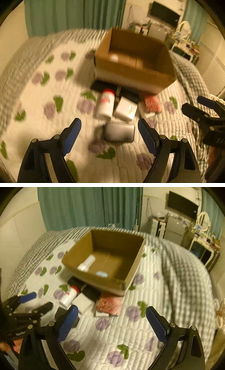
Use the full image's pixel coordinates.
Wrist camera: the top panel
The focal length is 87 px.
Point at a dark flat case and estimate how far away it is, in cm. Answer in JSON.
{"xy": [119, 133], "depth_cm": 16.6}
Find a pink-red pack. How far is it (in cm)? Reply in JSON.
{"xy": [152, 103], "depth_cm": 23.1}
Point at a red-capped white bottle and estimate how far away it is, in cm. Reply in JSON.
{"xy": [106, 104], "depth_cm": 20.5}
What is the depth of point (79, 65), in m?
0.282
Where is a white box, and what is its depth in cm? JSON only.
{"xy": [126, 109], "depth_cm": 21.5}
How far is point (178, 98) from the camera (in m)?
0.248
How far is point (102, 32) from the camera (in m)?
0.441
